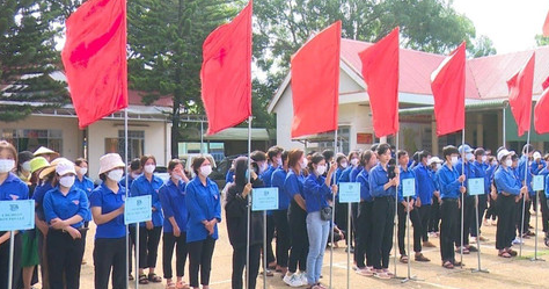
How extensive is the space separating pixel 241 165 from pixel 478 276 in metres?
3.84

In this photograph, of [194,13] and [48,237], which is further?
[194,13]

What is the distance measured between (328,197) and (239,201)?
1339mm

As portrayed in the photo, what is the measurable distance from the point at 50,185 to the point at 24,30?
16503 mm

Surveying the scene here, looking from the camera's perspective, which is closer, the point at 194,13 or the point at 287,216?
the point at 287,216

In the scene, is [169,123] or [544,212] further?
[169,123]

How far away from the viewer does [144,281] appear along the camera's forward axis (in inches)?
313

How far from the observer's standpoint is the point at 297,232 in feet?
25.4

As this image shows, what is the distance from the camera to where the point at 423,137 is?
82.3ft

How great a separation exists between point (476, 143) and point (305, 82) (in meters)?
20.7

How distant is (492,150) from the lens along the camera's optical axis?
83.6 feet

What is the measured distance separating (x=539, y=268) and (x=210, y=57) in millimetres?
5691

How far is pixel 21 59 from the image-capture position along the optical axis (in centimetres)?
2080

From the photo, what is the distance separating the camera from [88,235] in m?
13.2

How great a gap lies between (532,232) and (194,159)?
8.63 m

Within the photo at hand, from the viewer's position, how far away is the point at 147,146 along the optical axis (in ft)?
91.7

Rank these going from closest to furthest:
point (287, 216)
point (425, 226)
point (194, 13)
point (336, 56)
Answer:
point (336, 56) → point (287, 216) → point (425, 226) → point (194, 13)

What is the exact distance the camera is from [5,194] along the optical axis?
5.14 m

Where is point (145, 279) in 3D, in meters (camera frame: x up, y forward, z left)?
(-1.76, 8.00, 1.69)

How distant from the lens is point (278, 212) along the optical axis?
847 centimetres

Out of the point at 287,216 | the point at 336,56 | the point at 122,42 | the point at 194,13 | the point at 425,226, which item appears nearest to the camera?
the point at 122,42

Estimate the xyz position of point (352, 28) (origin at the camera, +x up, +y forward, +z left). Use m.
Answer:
(7.31, 38.47, -4.94)

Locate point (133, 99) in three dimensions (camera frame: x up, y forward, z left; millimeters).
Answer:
(2151, 29418, 6708)
